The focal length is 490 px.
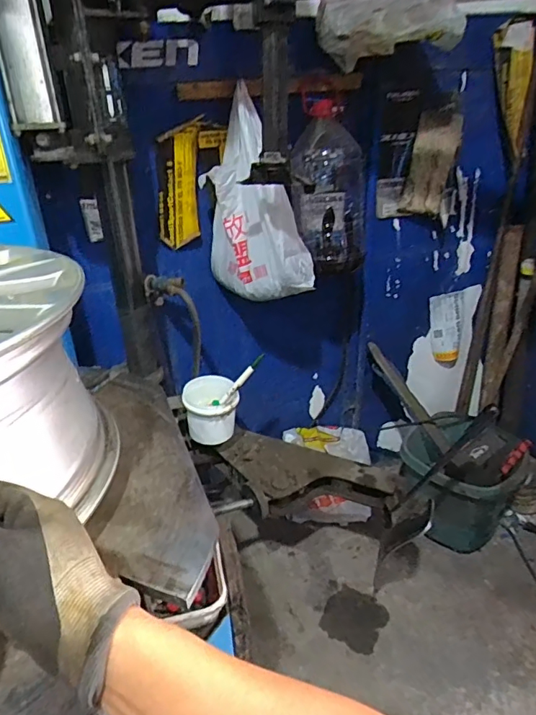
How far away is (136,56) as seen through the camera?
931 mm

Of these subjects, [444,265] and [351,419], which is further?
[351,419]

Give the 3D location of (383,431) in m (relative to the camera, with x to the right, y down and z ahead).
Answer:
(0.349, 0.223, 1.472)

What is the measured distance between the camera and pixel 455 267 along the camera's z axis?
4.234ft

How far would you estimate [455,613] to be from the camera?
1107mm

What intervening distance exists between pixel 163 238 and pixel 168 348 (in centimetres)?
27.6

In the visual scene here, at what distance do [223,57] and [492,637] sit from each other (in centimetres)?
132.5

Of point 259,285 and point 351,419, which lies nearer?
point 259,285

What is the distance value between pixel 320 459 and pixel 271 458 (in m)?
0.115

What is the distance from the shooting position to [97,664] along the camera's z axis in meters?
0.276

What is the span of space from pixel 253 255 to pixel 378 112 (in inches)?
17.03

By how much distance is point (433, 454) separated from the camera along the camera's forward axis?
133.4 centimetres

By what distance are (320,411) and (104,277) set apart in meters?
0.689

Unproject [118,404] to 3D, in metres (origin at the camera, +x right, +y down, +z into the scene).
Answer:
(-0.206, 0.065, 0.673)

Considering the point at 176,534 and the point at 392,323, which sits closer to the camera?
the point at 176,534

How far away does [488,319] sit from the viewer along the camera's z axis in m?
1.371

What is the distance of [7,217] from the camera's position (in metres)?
0.855

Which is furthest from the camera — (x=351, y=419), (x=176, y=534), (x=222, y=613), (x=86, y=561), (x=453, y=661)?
(x=351, y=419)

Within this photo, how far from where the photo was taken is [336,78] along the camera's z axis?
1004mm

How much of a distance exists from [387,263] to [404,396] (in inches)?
14.20

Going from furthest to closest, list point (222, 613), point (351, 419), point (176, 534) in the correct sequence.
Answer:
point (351, 419) → point (222, 613) → point (176, 534)

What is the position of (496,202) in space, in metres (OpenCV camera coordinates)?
(0.559, -0.379, 1.193)

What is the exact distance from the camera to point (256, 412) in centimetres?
140.1
